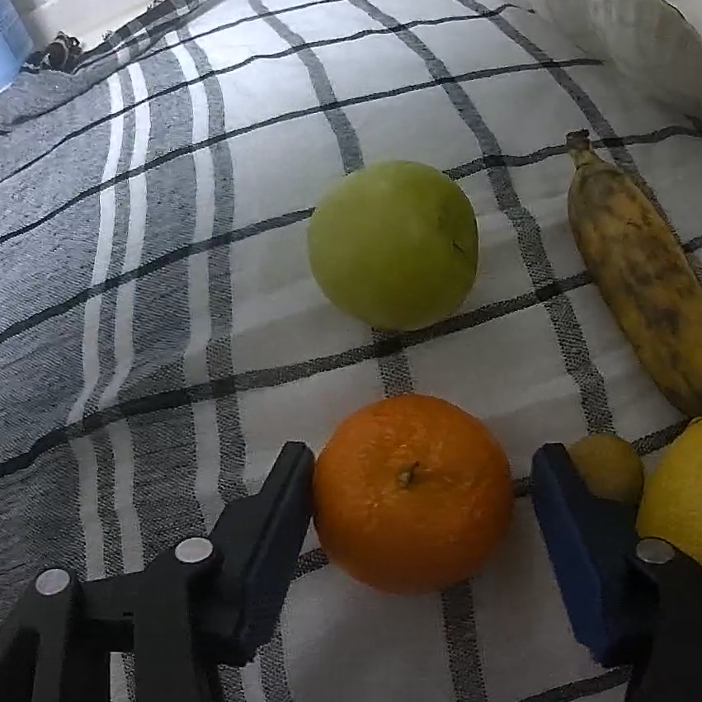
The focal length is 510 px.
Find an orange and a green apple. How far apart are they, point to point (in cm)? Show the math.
Orange: pixel (413, 492), depth ≈ 9.6 cm
Green apple: pixel (393, 243), depth ≈ 12.4 cm
Gap across the image ≈ 5.3 cm
Depth gap = 12.4 − 9.6 = 2.8 cm
Total distance = √(gap across the image² + depth gap²) = √(5.3² + 2.8²) = 6.0 cm
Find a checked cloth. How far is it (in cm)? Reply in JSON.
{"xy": [181, 176], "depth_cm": 19.7}
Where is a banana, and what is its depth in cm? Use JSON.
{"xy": [652, 277], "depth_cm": 13.5}
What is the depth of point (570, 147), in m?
0.167
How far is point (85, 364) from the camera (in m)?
0.155
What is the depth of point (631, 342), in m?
0.141
